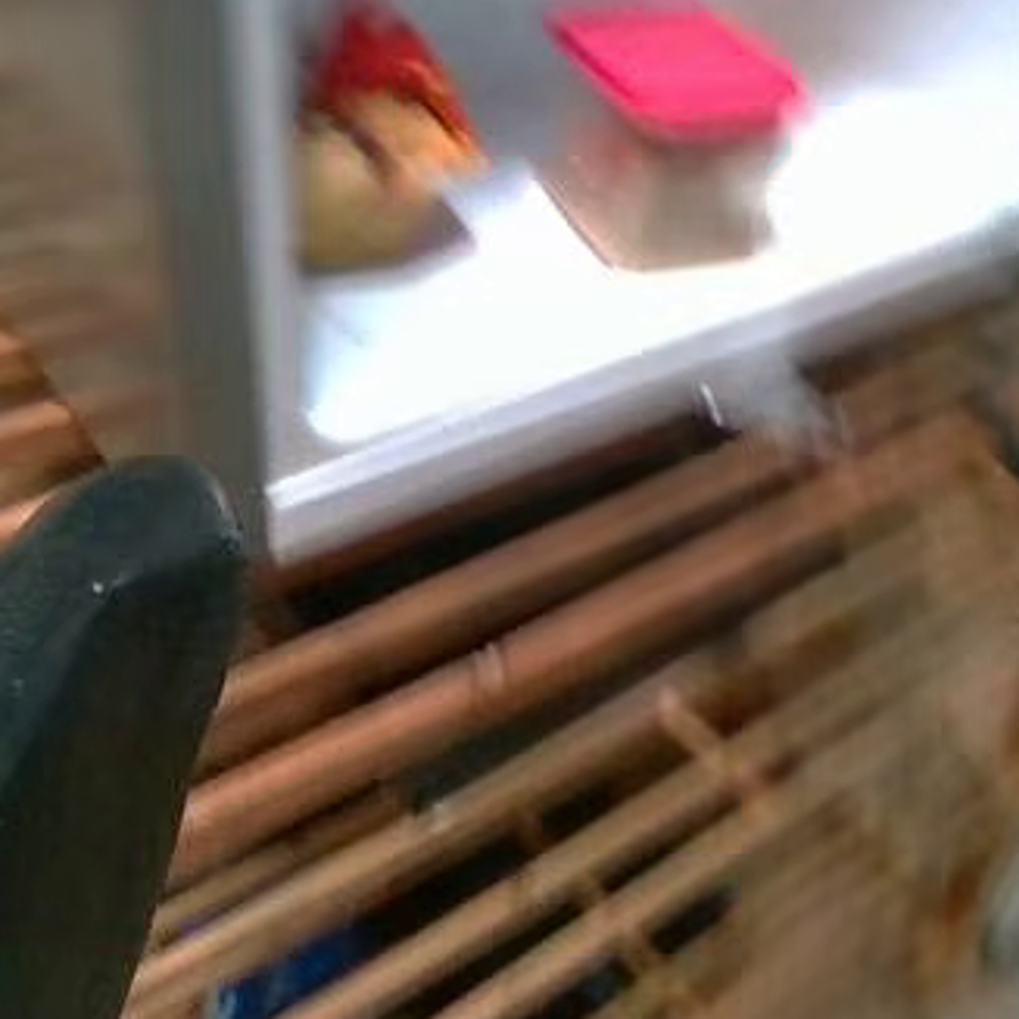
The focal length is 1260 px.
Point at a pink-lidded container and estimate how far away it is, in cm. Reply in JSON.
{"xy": [655, 172], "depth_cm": 40.7}
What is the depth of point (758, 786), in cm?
55.7
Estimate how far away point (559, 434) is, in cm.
39.7
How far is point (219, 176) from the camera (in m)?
0.28
